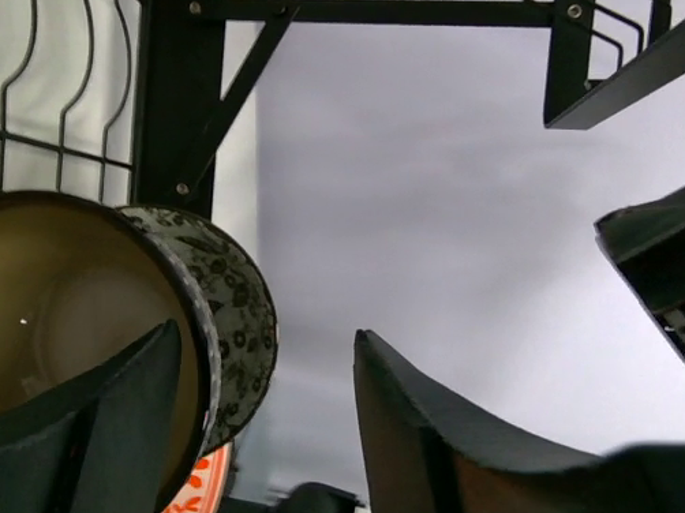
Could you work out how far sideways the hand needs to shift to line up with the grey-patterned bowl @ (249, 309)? left 1 centimetre
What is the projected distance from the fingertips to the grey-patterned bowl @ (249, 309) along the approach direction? roughly 5 centimetres
